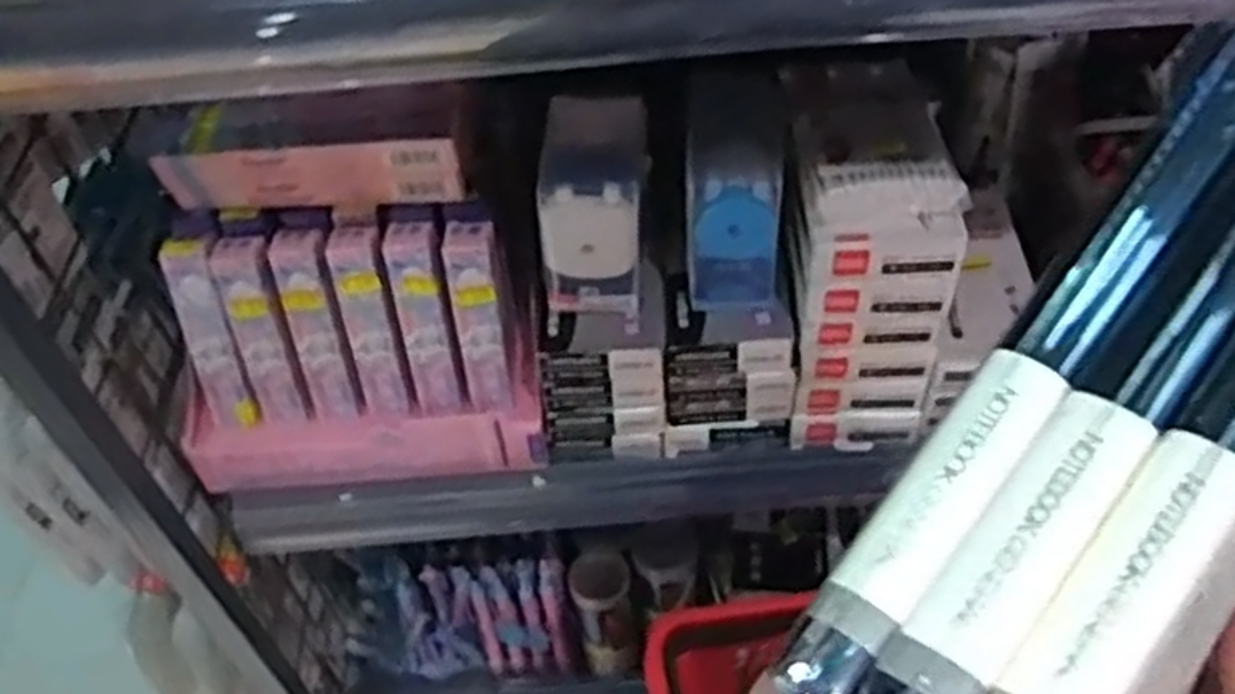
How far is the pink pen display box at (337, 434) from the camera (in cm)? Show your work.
Edges: (184, 340), (537, 340)
Actual size: about 20.6 cm
Size in the image = 537 - 184 = 353 px
Focal length: about 1070 px
Distance = focal length * actual size / size in the image = 1070 * 20.6 / 353 = 62.4 cm
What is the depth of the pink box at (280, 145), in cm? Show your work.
Edges: (131, 139), (468, 121)
Actual size: about 18.0 cm
Size in the image = sqrt((468 - 131)^2 + (139 - 121)^2) = 337 px
Distance = focal length * actual size / size in the image = 1070 * 18.0 / 337 = 57.2 cm
